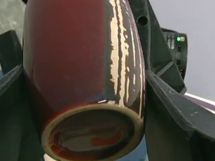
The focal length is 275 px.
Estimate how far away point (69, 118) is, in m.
0.107
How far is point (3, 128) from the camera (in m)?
0.106
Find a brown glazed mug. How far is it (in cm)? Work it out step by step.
Location: (77, 26)
Opposite edges: (25, 77), (143, 57)
Size in the image = √((143 − 25)² + (77 − 57)²) = 120 px
Actual size ≈ 5.4 cm
Distance = focal length × actual size / size in the image = 275 × 5.4 / 120 = 12.4 cm
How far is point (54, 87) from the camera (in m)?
0.109
